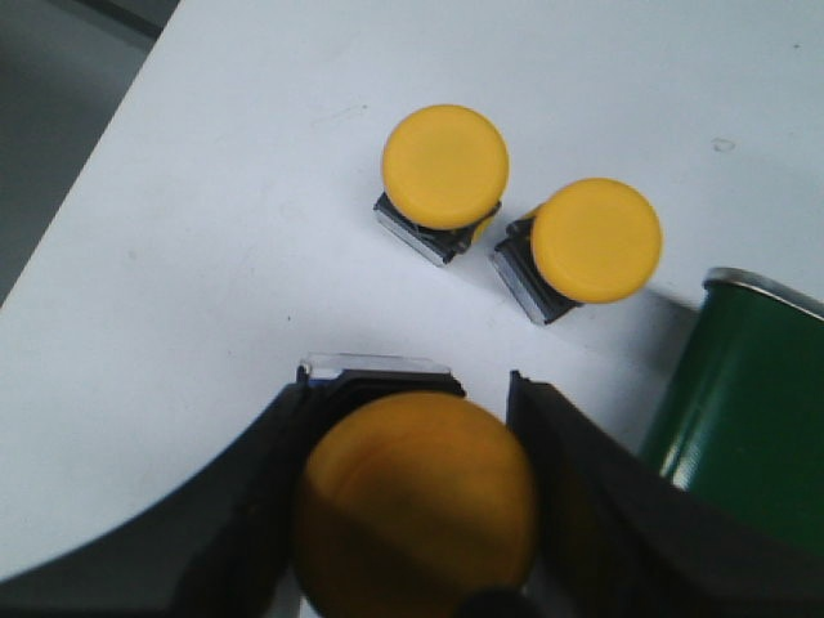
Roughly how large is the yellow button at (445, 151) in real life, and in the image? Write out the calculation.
True size ~ 3.7 cm
Endpoints: (445, 104), (445, 228)
Size in the image = 228 - 104 = 124 px
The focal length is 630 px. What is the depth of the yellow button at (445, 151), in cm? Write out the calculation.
Depth = focal length * true size / size in the image = 630 * 3.7 / 124 = 18.8 cm
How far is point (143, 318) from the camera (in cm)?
25.4
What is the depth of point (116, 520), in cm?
24.5
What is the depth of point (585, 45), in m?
0.271
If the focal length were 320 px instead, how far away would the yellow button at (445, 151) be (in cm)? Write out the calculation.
Depth = focal length * true size / size in the image = 320 * 3.7 / 124 = 9.5 cm
